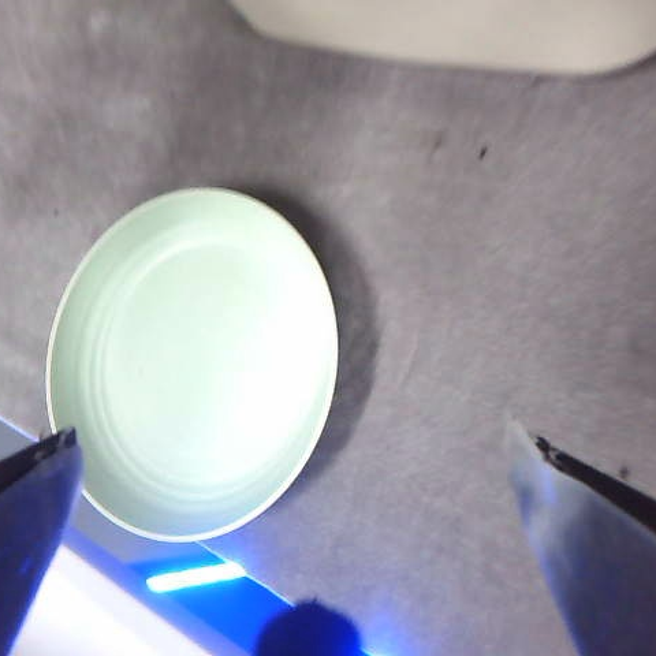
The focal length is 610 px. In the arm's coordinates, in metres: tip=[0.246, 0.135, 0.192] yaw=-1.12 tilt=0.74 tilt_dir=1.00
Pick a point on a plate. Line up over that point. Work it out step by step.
Plate: pixel (194, 361)
Where the gripper would land: (460, 465)
Error right in the image ≈ -0.151 m
Error up in the image ≈ 0.058 m
Image right, in the arm's axes = (cos(yaw), sin(yaw)) = (cos(-1.12), sin(-1.12)) = (0.436, -0.900)
Image up, in the arm's axes = (-sin(yaw), cos(yaw)) = (0.900, 0.436)
Move = error right × image right + error up × image up = -0.151 × (0.436, -0.900) + 0.058 × (0.900, 0.436) = (-0.014, 0.161) m
New position = tip + move = (0.246, 0.135) + (-0.014, 0.161) = (0.232, 0.296) m
Distance to move = √((-0.014)² + 0.161²) = 0.162 m
Lined up before the move (within 0.02 m)? 0.162 ≥ 0.02, so no
